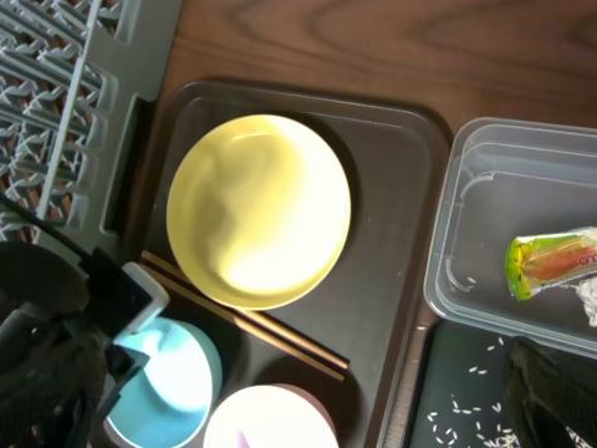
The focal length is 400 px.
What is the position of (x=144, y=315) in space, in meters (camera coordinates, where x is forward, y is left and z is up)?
(0.307, 0.117, -0.070)

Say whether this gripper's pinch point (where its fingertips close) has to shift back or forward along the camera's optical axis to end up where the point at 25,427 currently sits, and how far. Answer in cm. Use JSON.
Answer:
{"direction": "back", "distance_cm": 3.1}

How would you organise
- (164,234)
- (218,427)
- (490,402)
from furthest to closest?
1. (164,234)
2. (218,427)
3. (490,402)

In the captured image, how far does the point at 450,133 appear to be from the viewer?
1.188ft

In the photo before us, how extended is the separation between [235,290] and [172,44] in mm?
286

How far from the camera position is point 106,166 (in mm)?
410

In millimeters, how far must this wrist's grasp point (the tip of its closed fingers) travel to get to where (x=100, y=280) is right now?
263

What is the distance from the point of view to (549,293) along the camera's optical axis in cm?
31.4

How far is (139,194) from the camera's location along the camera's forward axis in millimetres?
442

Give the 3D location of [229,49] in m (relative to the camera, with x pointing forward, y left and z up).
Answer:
(0.433, 0.074, 0.188)

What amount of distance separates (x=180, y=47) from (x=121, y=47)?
75 millimetres

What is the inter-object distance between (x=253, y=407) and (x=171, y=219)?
196mm

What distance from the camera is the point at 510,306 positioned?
32.7cm

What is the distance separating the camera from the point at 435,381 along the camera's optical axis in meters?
0.345

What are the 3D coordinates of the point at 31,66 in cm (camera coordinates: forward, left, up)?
(47.2, 31.5, 18.6)

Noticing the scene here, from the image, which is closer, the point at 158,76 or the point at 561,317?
the point at 561,317

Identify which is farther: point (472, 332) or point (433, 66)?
point (433, 66)

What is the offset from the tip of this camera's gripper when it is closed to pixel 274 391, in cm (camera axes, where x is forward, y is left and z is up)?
(24.9, 2.0, -10.8)

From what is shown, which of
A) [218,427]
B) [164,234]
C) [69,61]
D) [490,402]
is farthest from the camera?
[69,61]

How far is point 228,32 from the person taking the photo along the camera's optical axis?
0.435 meters

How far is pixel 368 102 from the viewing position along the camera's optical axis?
1.263 ft

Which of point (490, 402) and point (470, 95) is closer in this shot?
point (490, 402)

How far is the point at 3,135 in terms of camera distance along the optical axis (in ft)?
1.581

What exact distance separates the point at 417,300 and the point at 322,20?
0.952 ft

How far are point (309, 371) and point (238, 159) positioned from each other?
0.711ft

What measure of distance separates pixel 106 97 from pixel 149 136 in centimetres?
6.2

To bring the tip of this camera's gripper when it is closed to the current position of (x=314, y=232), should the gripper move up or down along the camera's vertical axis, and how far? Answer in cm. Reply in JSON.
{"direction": "up", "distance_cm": 2.7}
